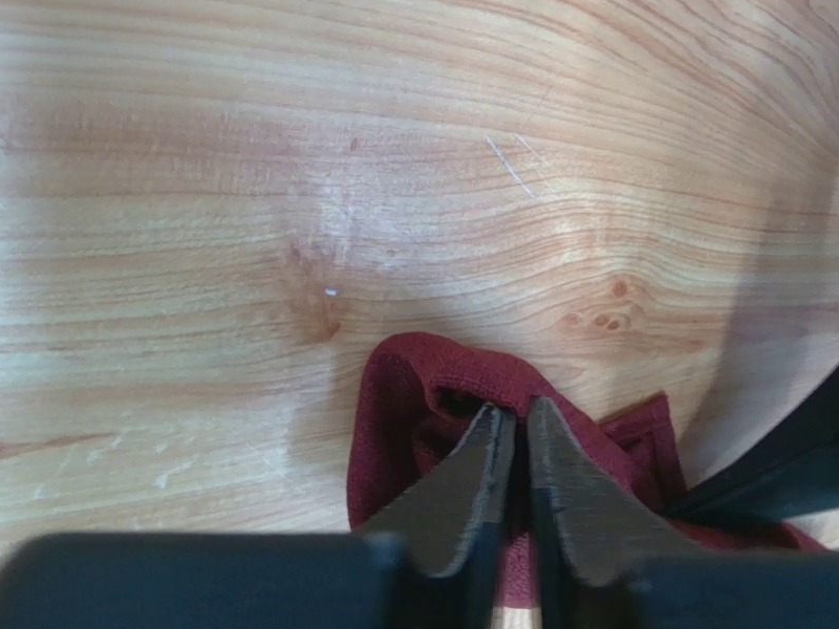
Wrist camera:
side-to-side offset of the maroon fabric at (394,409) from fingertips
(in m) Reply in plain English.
Approximately 0.031 meters left.
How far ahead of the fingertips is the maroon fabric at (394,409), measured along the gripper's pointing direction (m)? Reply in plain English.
About 0.010 meters, forward only.
